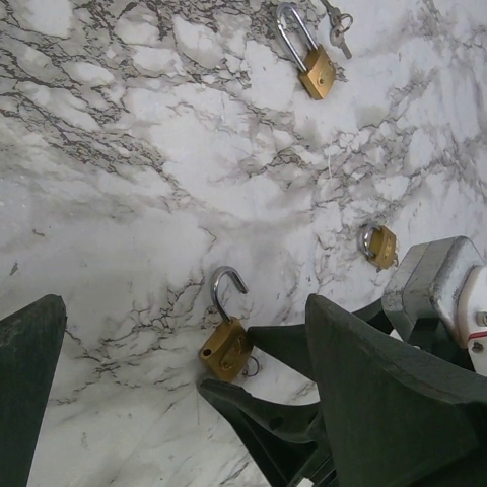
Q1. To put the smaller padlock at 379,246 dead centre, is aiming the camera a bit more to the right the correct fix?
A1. yes

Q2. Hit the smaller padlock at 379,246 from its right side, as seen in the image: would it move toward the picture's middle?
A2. yes

